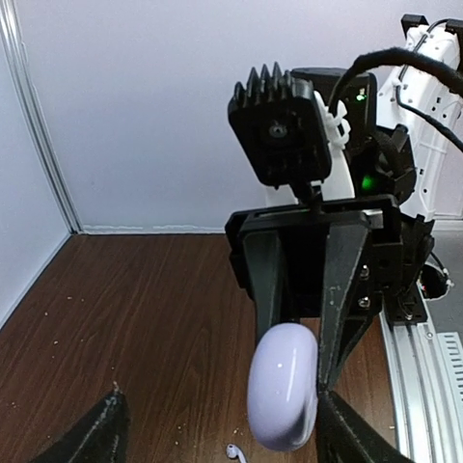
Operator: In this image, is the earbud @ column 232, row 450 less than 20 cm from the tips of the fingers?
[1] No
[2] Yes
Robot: [1]
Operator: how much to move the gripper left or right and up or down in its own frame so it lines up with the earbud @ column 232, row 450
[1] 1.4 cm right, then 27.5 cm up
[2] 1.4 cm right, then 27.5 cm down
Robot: [2]
